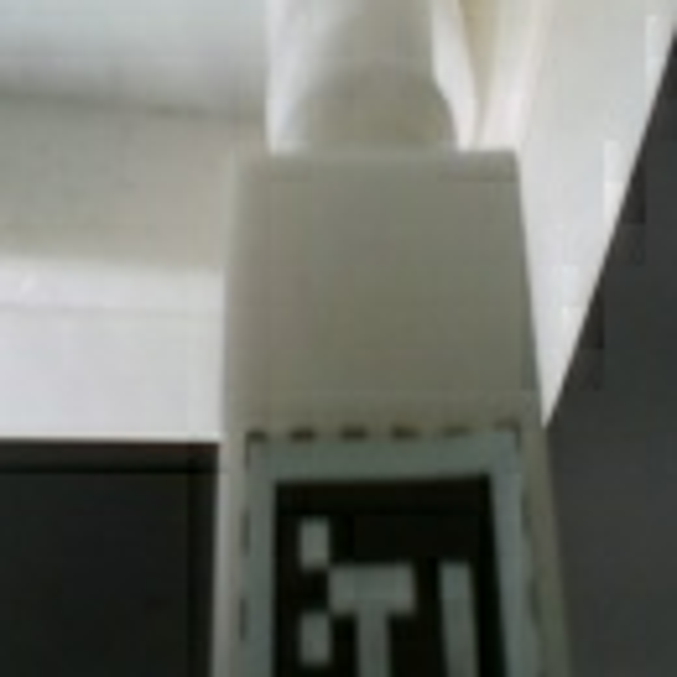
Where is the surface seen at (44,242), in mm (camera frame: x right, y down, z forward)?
(-49, -9, 137)

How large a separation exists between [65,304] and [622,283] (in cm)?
12.6

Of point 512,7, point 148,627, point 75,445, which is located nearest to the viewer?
point 512,7

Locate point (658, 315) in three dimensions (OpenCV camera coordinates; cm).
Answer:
(7.7, -0.3, 20.2)

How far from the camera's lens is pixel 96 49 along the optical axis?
147mm

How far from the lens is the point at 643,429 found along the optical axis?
0.720ft

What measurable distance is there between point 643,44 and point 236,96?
70mm

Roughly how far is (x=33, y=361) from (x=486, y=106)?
0.082 meters

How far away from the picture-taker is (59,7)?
14.3 cm

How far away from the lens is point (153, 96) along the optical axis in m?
0.152

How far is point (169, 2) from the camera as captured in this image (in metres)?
0.145

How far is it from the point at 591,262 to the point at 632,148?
0.59 inches

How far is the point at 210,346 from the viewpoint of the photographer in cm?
14.6

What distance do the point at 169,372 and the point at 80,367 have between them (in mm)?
15

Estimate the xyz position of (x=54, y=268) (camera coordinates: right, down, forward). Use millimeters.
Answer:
(-47, -7, 136)

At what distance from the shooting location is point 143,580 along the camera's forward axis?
22.0 cm

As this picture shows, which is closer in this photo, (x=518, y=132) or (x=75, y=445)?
(x=518, y=132)

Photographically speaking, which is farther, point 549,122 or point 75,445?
point 75,445

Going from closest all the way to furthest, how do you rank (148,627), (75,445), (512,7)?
(512,7), (75,445), (148,627)

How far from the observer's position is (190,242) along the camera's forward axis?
0.142 meters

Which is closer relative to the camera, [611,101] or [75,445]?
[611,101]

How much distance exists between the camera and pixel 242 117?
0.156 metres

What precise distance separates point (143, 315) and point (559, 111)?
0.072 m
